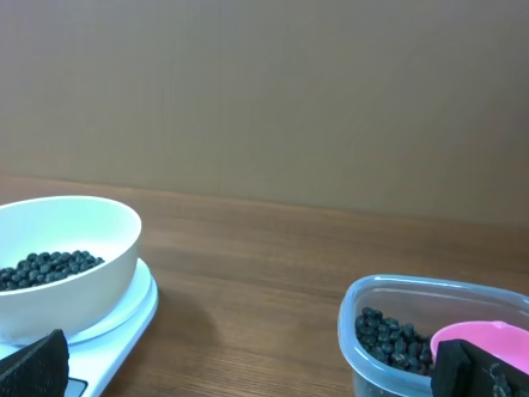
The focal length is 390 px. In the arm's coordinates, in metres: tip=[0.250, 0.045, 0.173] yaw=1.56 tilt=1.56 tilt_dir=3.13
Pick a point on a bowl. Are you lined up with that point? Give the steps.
Bowl: at (62, 223)
Going straight down, the gripper lands: below the picture
Error right in the picture ≈ -0.198 m
Error up in the picture ≈ 0.281 m
Picture right, in the arm's axes = (cos(yaw), sin(yaw)) = (cos(1.56), sin(1.56)) = (0.011, 1.000)
Picture up, in the arm's axes = (-sin(yaw), cos(yaw)) = (-1.000, 0.011)
Move = error right · picture right + error up · picture up = -0.198 · (0.011, 1.000) + 0.281 · (-1.000, 0.011) = (-0.283, -0.195) m
Goal = tip + move = (0.250, 0.045) + (-0.283, -0.195) = (-0.033, -0.150) m
Distance to move = √((-0.283)² + (-0.195)²) = 0.344 m
Lined up (within 0.02 m)? 0.344 ≥ 0.02, so no
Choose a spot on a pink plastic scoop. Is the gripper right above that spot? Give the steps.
Pink plastic scoop: at (504, 340)
Going straight down, the gripper lands: below the picture
Error right in the picture ≈ 0.182 m
Error up in the picture ≈ 0.146 m
Picture right, in the arm's axes = (cos(yaw), sin(yaw)) = (cos(1.56), sin(1.56)) = (0.011, 1.000)
Picture up, in the arm's axes = (-sin(yaw), cos(yaw)) = (-1.000, 0.011)
Move = error right · picture right + error up · picture up = 0.182 · (0.011, 1.000) + 0.146 · (-1.000, 0.011) = (-0.144, 0.184) m
Goal = tip + move = (0.250, 0.045) + (-0.144, 0.184) = (0.106, 0.229) m
Distance to move = √((-0.144)² + 0.184²) = 0.234 m
Lined up (within 0.02 m)? 0.234 ≥ 0.02, so no
